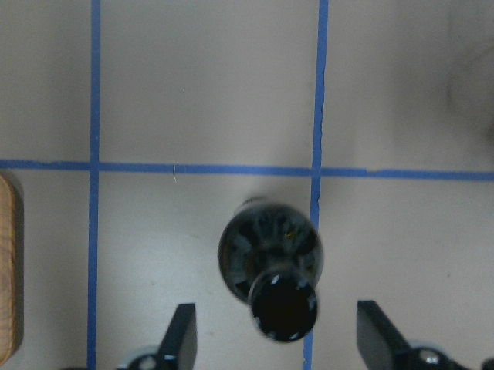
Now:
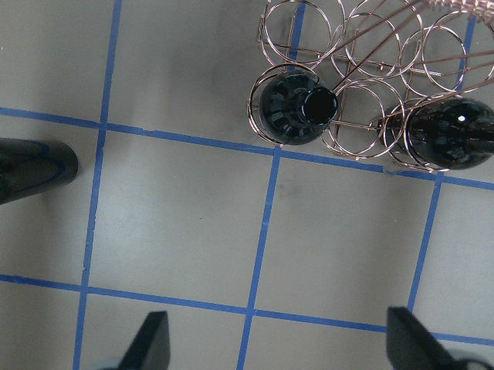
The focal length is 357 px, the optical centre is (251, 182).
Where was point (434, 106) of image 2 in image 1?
out of view
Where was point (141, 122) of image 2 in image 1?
[364, 162]
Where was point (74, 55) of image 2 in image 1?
[275, 90]
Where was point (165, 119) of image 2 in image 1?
[393, 154]
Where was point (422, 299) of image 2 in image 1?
out of view
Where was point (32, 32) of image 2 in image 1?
[220, 69]
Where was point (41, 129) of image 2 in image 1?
[239, 186]
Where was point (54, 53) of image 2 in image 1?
[250, 90]
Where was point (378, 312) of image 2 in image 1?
out of view
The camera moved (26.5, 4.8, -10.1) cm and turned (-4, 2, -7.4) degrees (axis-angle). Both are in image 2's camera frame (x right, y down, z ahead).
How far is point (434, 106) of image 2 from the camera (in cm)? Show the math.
Match in image 1: out of view, so can't triangulate
Estimated depth ≈ 36.1 cm
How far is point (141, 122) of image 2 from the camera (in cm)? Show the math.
Match in image 1: (364, 162)
Lens distortion: small
Corrected for the turn = (364, 162) rotated by (4, -2, 7.4) degrees = (354, 151)
Disparity in x = 354 - 141 = 213 px
Pixels from centre = 354 - 251 = 103 px
Depth = (focal length × move right - pixels from centre × move ahead) / disparity = (357 × 26.5 - 103 × (-10.1)) / 213 = (9460.5 - (-1040.3)) / 213 = 10500.8 / 213 = 49.3 cm
